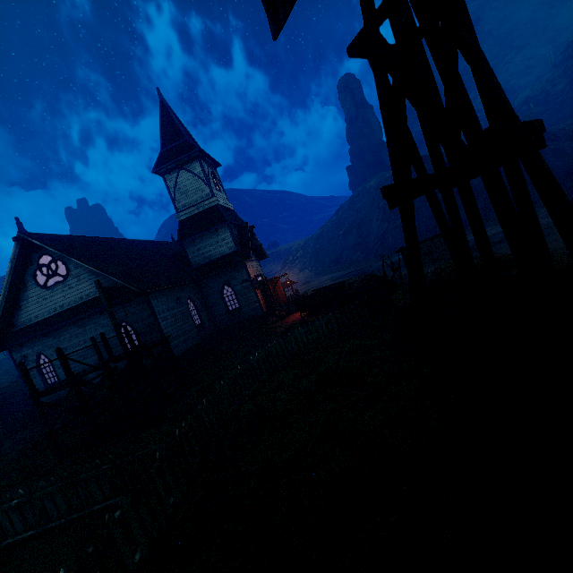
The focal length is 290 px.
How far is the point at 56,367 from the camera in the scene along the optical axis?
1700 centimetres

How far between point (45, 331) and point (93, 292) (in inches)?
145

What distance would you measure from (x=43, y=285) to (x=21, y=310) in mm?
2423

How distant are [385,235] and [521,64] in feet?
235

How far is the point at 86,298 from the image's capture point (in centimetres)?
1614

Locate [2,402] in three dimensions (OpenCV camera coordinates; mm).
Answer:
(-21208, 8650, 21375)

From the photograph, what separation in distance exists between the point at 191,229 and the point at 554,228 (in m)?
22.8

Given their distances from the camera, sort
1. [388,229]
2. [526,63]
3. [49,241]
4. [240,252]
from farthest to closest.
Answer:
[526,63]
[388,229]
[240,252]
[49,241]

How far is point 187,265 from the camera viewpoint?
21859 millimetres

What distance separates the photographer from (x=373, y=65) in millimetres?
3092

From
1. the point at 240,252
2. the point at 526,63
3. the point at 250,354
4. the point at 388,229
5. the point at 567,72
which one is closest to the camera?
the point at 250,354

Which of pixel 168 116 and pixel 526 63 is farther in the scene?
pixel 526 63

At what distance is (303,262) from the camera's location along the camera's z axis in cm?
6469

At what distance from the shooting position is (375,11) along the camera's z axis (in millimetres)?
2762

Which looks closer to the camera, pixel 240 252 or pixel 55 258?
pixel 55 258

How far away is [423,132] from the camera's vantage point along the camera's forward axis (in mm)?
3516

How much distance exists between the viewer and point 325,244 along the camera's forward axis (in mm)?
62250

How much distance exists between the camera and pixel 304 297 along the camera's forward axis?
1565 centimetres

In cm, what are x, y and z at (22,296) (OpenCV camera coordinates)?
(-1544, 60, 1678)

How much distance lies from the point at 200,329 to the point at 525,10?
123m

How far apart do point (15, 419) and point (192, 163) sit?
65.1 feet

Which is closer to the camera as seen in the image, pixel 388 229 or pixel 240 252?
pixel 240 252

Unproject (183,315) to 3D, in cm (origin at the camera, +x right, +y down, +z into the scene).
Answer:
(-655, 184, 1816)
